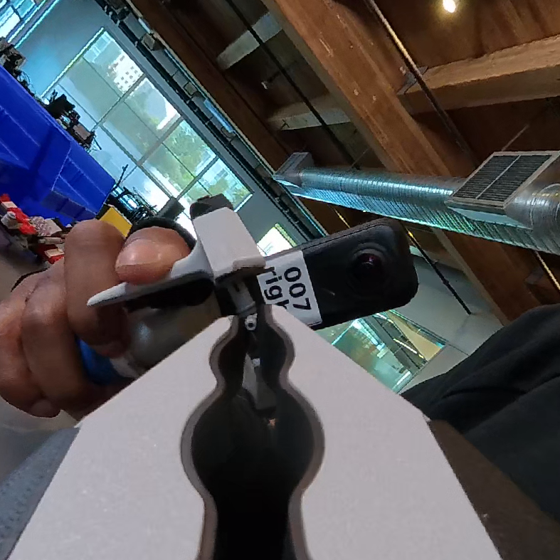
Subtracting the depth of the spot at x=53, y=127 from that of the spot at x=411, y=200 gives 427 centimetres.
The z-distance from the camera to the spot at x=393, y=457 is 9 centimetres.
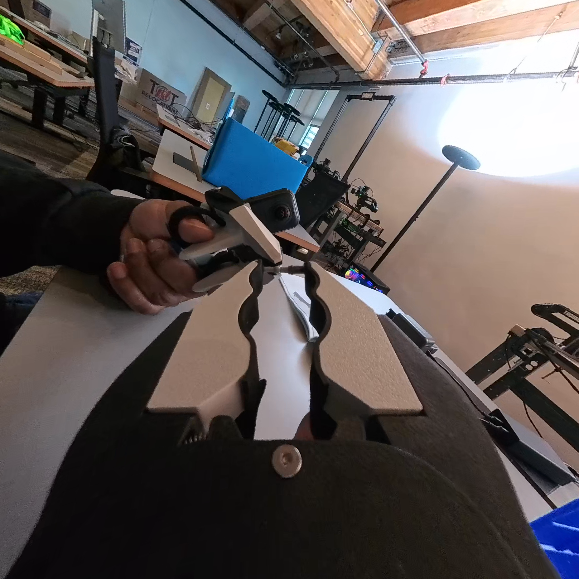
Subtracting the depth of the spot at x=51, y=255 from that of the spot at x=375, y=137 gives 376 centimetres.
The z-distance from the camera to the spot at x=414, y=162 is 330 centimetres.
